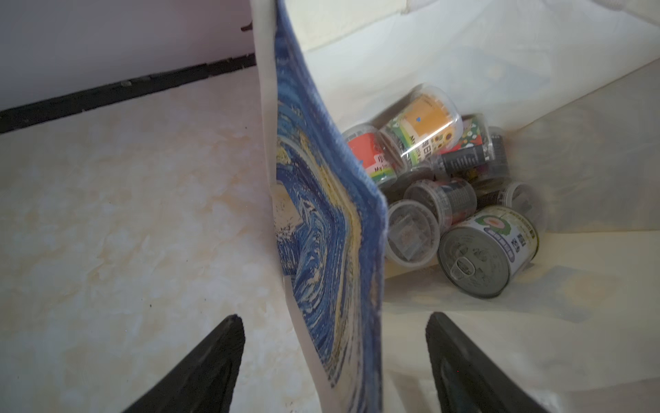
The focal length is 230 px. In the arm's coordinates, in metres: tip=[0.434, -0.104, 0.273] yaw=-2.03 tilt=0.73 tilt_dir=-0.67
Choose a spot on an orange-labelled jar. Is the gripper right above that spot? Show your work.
Orange-labelled jar: at (421, 122)
Going straight down, the gripper lands at: (300, 279)
Error right in the image: about 0.105 m
Error up in the image: about 0.149 m
Image right, in the arm's axes = (cos(yaw), sin(yaw)) = (cos(-2.03), sin(-2.03)) = (-0.443, -0.896)
Image up, in the arm's axes = (-sin(yaw), cos(yaw)) = (0.896, -0.443)
Move = error right * image right + error up * image up = 0.105 * (-0.443, -0.896) + 0.149 * (0.896, -0.443) = (0.087, -0.160) m
New position = tip + move = (0.434, -0.104) + (0.087, -0.160) = (0.521, -0.264) m
Distance to move = sqrt(0.087^2 + (-0.160)^2) = 0.182 m
Lined up (within 0.02 m)? 0.182 >= 0.02, so no
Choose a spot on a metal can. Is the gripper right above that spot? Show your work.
Metal can: at (487, 250)
Going straight down, the gripper lands at: (300, 279)
Error right in the image: about 0.182 m
Error up in the image: about 0.034 m
Image right, in the arm's axes = (cos(yaw), sin(yaw)) = (cos(-2.03), sin(-2.03)) = (-0.443, -0.896)
Image up, in the arm's axes = (-sin(yaw), cos(yaw)) = (0.896, -0.443)
Move = error right * image right + error up * image up = 0.182 * (-0.443, -0.896) + 0.034 * (0.896, -0.443) = (-0.050, -0.178) m
New position = tip + move = (0.434, -0.104) + (-0.050, -0.178) = (0.384, -0.282) m
Distance to move = sqrt((-0.050)^2 + (-0.178)^2) = 0.185 m
Lined up (within 0.02 m)? 0.185 >= 0.02, so no
